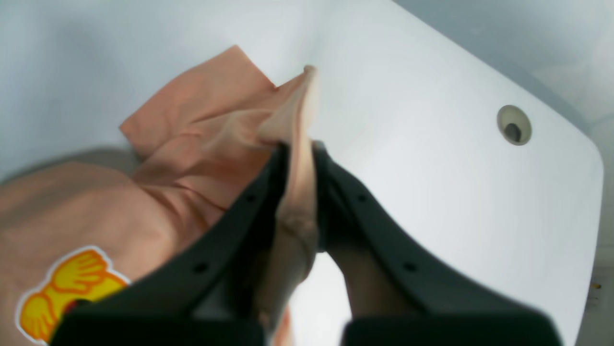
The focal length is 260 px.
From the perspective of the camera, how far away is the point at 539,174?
16.11 inches

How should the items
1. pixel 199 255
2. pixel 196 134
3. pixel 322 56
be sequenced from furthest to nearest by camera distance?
pixel 322 56 > pixel 196 134 > pixel 199 255

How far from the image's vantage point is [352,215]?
0.078 m

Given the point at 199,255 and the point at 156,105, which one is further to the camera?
the point at 156,105

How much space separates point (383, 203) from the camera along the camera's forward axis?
32.2 centimetres

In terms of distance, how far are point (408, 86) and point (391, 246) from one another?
36.2 centimetres

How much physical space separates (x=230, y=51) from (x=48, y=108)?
0.188 metres

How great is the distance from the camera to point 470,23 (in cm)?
46.8

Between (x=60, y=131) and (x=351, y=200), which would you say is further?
(x=60, y=131)

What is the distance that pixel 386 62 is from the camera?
1.227 ft

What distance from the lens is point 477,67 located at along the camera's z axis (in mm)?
425

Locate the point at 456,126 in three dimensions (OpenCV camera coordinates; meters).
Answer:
(0.216, -0.069, 0.383)

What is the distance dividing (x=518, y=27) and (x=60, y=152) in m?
0.664

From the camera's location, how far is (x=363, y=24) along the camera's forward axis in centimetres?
37.8

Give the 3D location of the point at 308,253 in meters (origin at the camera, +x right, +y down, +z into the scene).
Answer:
(0.000, 0.028, 0.093)

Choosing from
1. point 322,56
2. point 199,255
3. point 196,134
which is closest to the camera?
point 199,255

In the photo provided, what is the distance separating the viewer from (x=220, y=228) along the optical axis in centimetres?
7.2

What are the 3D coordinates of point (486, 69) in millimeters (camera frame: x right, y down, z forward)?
(294, -170, 430)

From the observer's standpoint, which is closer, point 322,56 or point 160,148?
point 160,148

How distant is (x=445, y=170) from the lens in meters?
0.359

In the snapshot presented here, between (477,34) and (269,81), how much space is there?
1.372ft

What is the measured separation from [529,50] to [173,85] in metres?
0.586

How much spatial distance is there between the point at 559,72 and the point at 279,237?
64.4 centimetres
